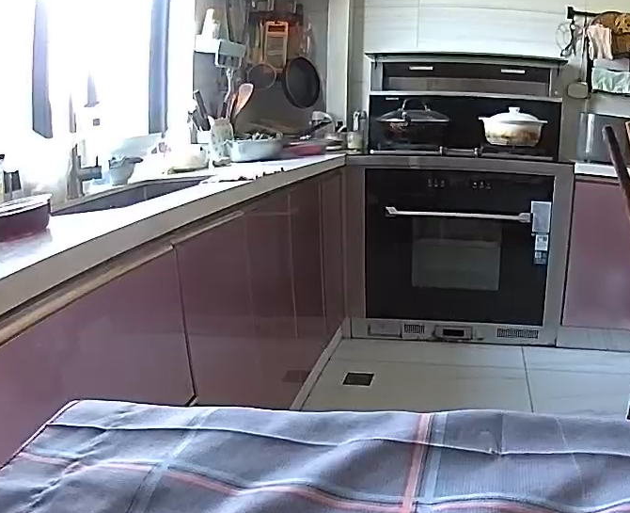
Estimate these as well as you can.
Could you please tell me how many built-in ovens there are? There is one built-in oven.
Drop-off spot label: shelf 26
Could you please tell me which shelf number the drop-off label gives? Shelf 26
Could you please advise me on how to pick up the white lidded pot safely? Hold it by both side handles with oven mitts, keeping it level, as it may be hot.
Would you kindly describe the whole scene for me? This is a bright kitchen with glossy reddish-purple cabinets and a long counter running beneath a window on the left. Cooking equipment stands against the far wall, and utensils hang in the corner. A plaid cloth covers the surface in the foreground.
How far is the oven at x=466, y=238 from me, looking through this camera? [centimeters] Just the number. 231
